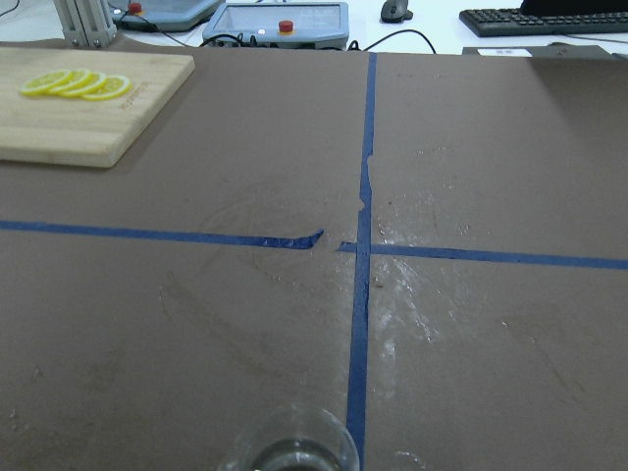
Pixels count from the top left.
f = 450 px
In three-dimensional space, how far apart are point (203, 121) and point (174, 112) in centimeters? A rough figure will do. Say it as you would aloud.
four centimetres
Determine the additional camera distance of point (179, 172) over point (225, 250). Use centimeters. A rough figure will do. Say it as you would aloud.
eight centimetres
For this photo, is point (345, 395) or point (174, 112) closer to the camera?
point (345, 395)
What's the depth of point (563, 393) in this frame in centimeters? A rough figure will do. Say it as you would aloud.
twenty-six centimetres
From this vantage point, how far off is point (183, 439) in centimeters? A rough figure will do. Say it as you would aloud.
twenty-four centimetres
Depth of point (203, 121) from the viewer in centimeters? A rough figure will do. Say it as you would aloud.
forty-nine centimetres
